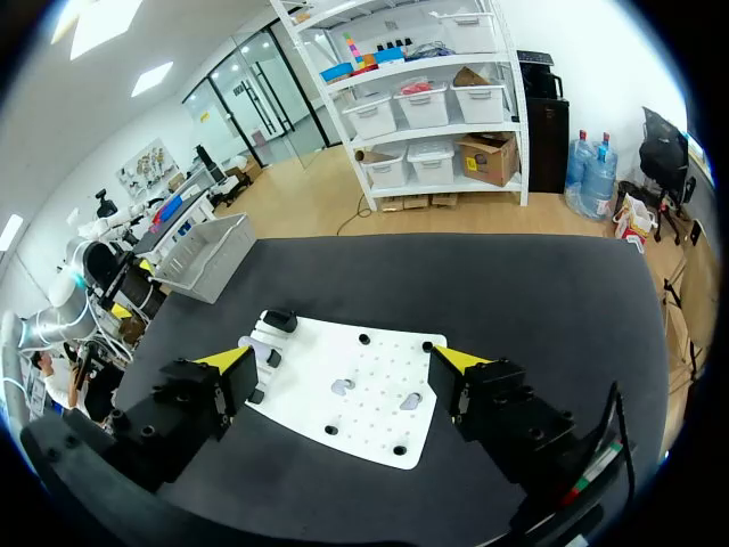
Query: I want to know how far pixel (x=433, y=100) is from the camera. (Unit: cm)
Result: approx. 101.9 centimetres
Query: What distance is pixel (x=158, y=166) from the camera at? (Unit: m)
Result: approx. 3.266 metres
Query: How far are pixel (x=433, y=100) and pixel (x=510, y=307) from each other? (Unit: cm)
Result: approx. 124.1 centimetres
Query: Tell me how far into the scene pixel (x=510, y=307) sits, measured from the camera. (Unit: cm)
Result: approx. 24.8 centimetres
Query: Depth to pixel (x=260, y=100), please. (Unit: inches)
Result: approx. 123.3 inches
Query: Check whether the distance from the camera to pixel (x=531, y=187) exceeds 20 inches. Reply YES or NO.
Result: YES
